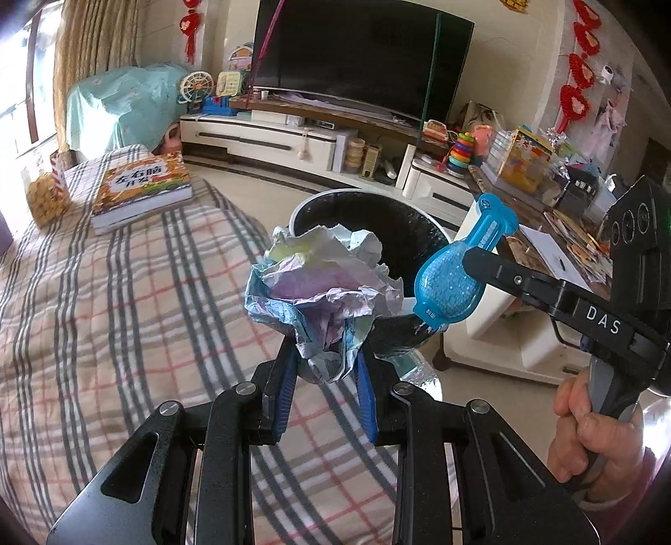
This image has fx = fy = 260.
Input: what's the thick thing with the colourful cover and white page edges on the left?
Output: book
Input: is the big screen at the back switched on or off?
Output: off
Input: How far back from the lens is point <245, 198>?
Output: 126.2 centimetres
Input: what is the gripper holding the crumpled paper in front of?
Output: a round bin with a black inside
